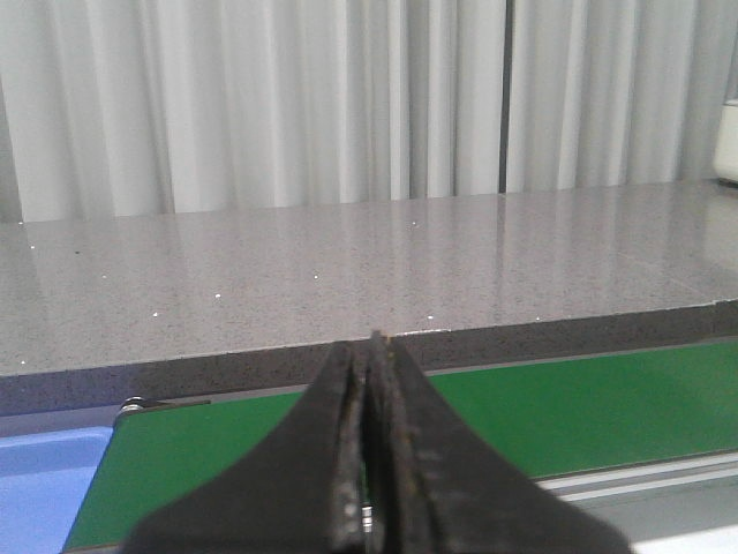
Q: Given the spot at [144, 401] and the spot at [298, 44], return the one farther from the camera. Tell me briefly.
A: The spot at [298, 44], I'd say.
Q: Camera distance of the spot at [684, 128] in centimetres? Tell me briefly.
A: 126.9 cm from the camera.
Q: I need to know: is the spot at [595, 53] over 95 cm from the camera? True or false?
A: true
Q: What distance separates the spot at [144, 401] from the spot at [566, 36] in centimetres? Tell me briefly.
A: About 106.1 cm.
